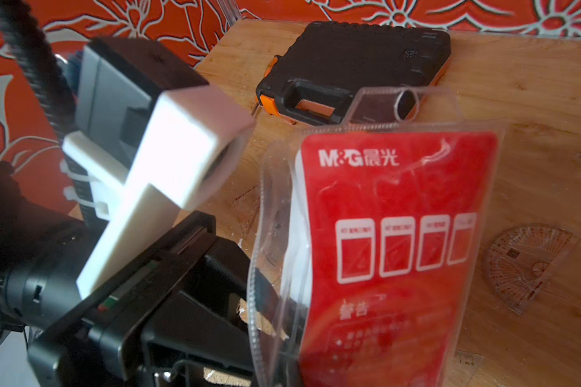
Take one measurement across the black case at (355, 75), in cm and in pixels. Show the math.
Actual size ~ 27.0 cm
Edges: (271, 69), (433, 81)
Apparent size = sqrt((433 - 271)**2 + (81 - 69)**2) = 162 px
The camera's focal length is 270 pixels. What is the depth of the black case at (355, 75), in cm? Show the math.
Depth = focal length * actual size / apparent size = 270 * 27.0 / 162 = 45.0 cm
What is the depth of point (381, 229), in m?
0.09
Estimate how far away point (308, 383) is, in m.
0.10
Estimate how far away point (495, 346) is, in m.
0.26
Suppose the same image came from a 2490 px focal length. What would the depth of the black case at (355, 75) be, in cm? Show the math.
Depth = focal length * actual size / apparent size = 2490 * 27.0 / 162 = 415.0 cm
